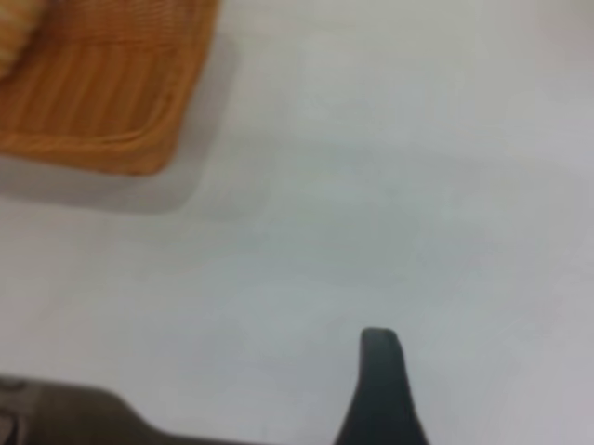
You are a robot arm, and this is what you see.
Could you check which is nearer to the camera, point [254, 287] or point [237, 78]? Point [254, 287]
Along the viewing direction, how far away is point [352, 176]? 469 mm
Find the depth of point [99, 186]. 464 mm
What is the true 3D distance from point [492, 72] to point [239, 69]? 227 mm
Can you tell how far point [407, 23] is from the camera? 537 mm
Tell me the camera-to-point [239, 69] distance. 517 mm
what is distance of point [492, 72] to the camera 513 mm
